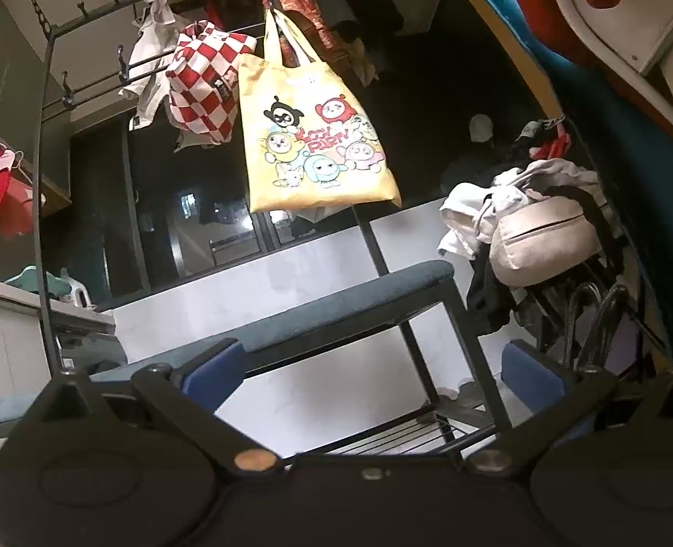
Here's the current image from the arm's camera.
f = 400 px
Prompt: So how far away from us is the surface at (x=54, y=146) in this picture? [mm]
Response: ~1941 mm

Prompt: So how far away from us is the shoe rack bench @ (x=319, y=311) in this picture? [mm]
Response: ~472 mm

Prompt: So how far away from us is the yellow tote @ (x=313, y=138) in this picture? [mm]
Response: ~785 mm

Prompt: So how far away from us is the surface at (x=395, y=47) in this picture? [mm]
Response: ~2217 mm

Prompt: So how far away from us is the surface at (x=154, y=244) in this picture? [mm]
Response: ~2137 mm

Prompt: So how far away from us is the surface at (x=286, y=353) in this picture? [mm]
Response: ~462 mm

